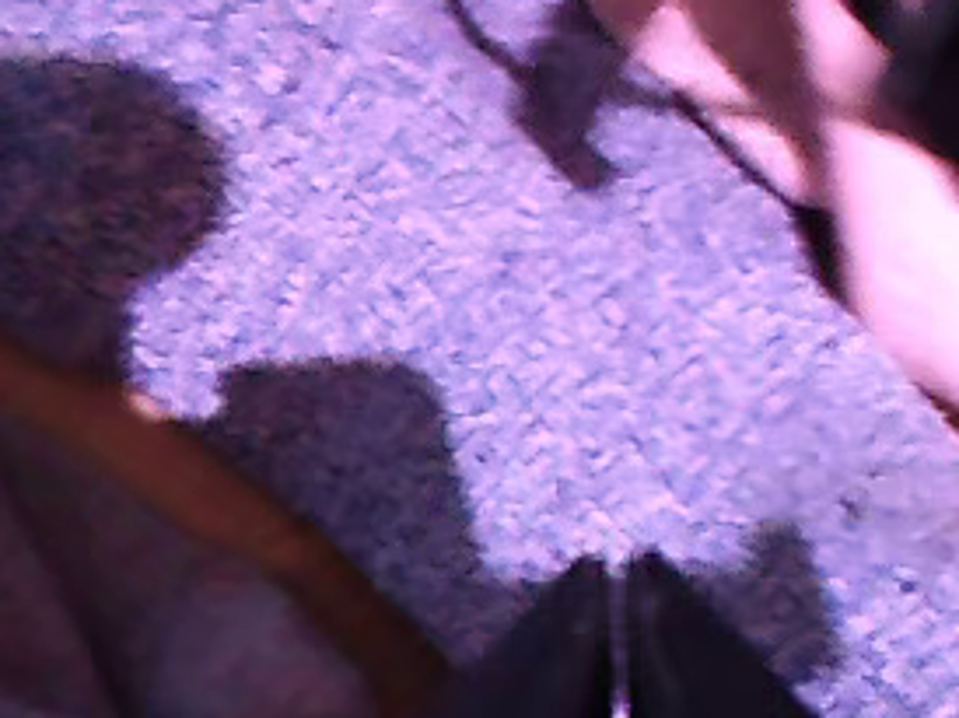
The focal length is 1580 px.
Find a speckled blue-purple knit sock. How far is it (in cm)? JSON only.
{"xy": [225, 103], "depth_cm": 22.8}
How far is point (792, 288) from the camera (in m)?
0.258
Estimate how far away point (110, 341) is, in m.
0.235
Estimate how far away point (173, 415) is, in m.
0.243
